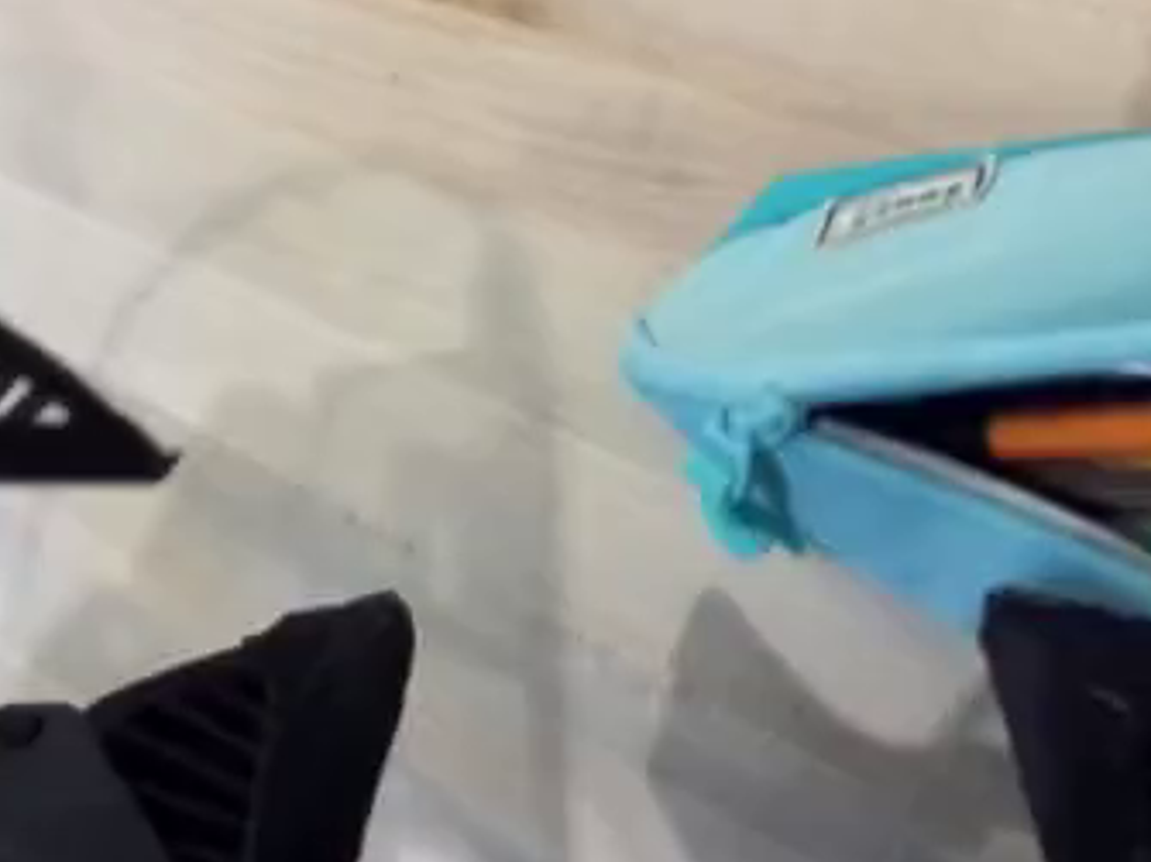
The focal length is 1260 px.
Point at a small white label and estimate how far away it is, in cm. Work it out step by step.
Location: (922, 197)
Endpoints: (821, 228), (996, 176)
Size in the image = sqrt((996 - 821)^2 + (228 - 176)^2) = 183 px
Actual size: about 3.4 cm
Depth = focal length * actual size / size in the image = 1260 * 3.4 / 183 = 23.4 cm
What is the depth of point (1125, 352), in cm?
17.6
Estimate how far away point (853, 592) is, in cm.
28.9
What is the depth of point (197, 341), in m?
0.373
